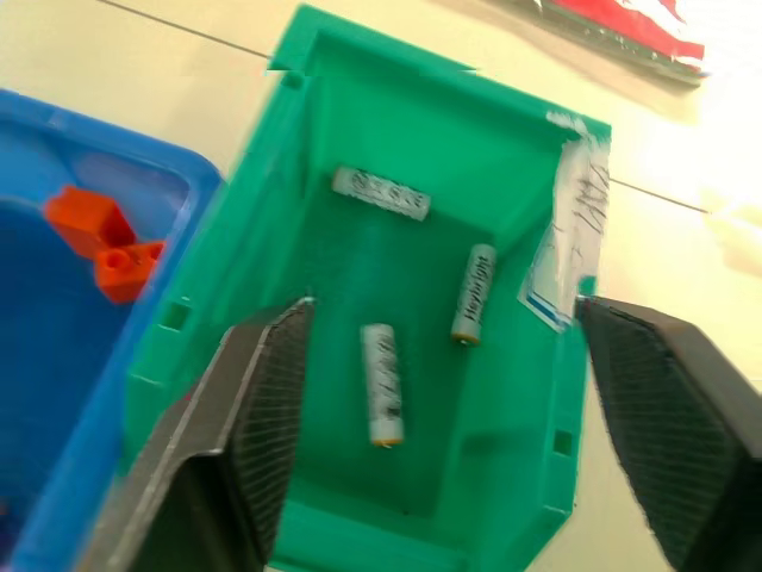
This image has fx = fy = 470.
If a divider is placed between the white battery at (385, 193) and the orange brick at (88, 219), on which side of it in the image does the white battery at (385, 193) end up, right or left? right
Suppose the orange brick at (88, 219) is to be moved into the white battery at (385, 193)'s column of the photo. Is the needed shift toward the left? no
